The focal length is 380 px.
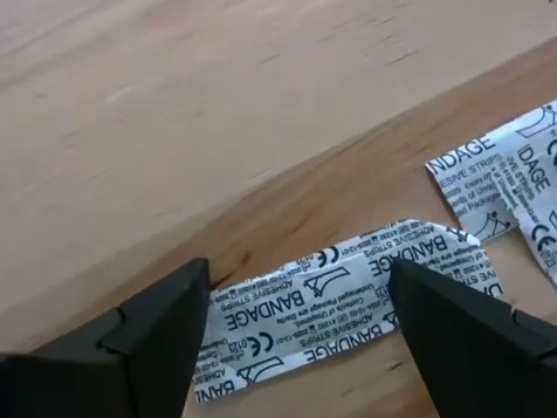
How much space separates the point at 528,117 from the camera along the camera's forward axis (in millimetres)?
114

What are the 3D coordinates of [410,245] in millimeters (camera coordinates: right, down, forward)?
(37, 10, 108)

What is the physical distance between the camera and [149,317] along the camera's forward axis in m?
0.07

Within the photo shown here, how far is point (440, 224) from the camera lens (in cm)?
11.1

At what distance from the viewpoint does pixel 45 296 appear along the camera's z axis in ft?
0.36

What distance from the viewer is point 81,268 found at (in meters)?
0.11

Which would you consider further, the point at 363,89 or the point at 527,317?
the point at 363,89

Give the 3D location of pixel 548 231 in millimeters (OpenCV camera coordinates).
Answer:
(77, 6, 110)

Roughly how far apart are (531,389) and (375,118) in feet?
0.26

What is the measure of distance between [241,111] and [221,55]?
0.76 inches

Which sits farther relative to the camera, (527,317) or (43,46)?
(43,46)

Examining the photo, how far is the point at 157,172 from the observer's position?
113 millimetres

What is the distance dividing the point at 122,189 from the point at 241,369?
6.3 centimetres

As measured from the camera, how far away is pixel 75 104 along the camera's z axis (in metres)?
0.12

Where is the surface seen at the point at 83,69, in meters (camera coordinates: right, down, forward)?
(-0.062, -0.044, 0.117)

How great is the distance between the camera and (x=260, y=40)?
0.387 feet

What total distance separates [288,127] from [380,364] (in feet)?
0.24

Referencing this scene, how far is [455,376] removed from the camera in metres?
0.07

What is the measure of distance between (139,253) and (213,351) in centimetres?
3.6
